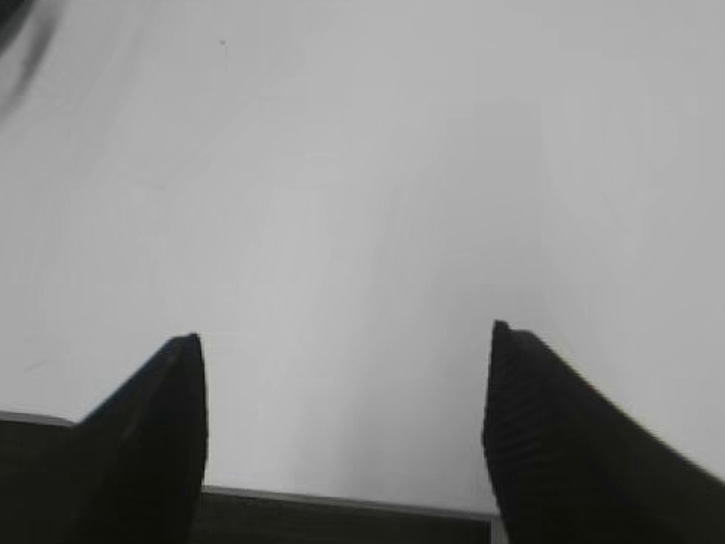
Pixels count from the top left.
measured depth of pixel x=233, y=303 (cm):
38
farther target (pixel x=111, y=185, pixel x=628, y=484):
pixel x=111, y=185
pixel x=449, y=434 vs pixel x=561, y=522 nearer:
pixel x=561, y=522
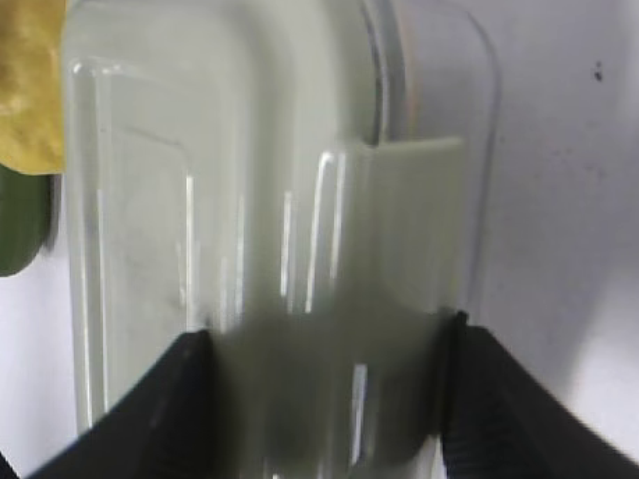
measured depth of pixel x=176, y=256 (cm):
13
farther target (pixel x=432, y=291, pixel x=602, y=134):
pixel x=602, y=134
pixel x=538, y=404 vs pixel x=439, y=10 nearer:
pixel x=538, y=404
